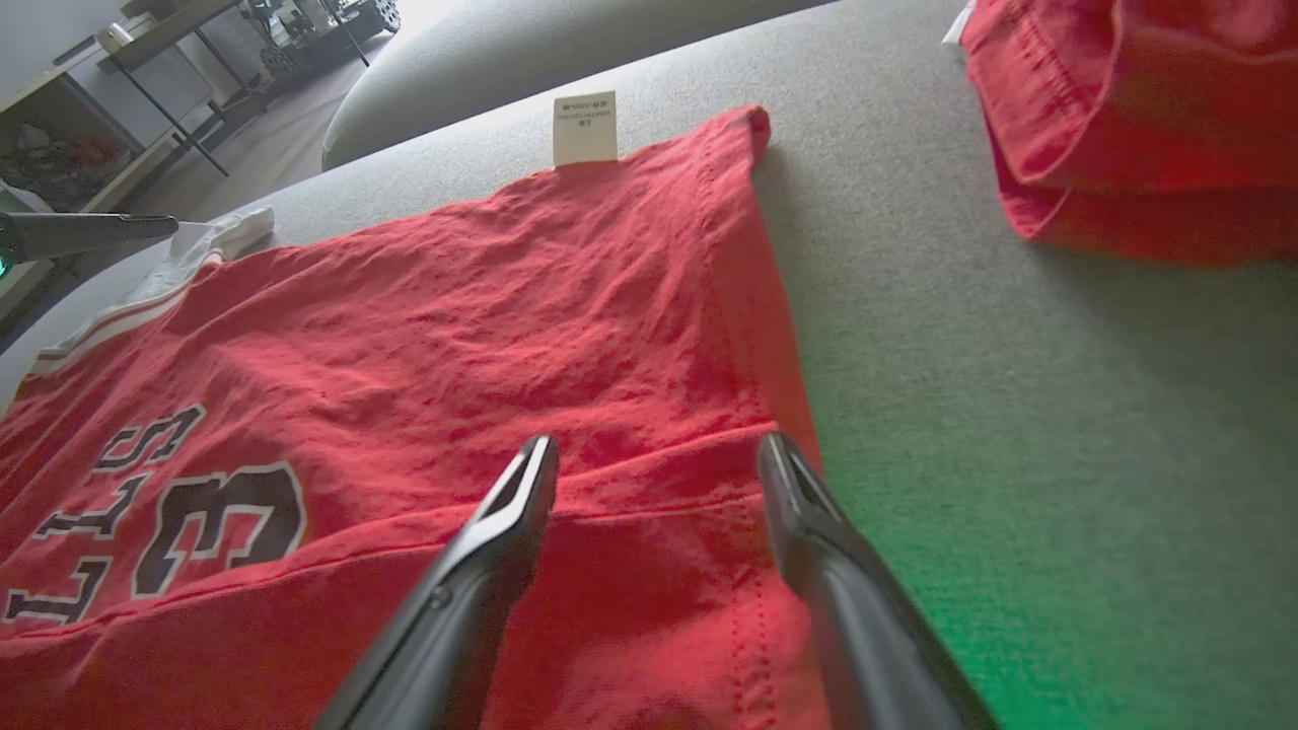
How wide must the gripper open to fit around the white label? 0.025 m
